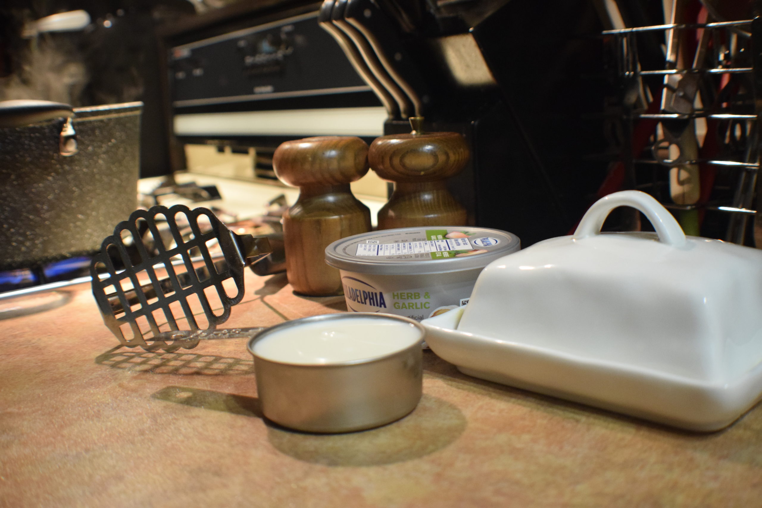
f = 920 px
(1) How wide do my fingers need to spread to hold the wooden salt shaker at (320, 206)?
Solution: 5 cm
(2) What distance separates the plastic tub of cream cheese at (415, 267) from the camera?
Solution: 52 cm
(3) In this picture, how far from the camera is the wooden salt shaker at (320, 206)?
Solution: 65 cm
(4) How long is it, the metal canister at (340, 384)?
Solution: 8 cm
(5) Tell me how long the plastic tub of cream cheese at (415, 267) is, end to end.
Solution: 11 cm
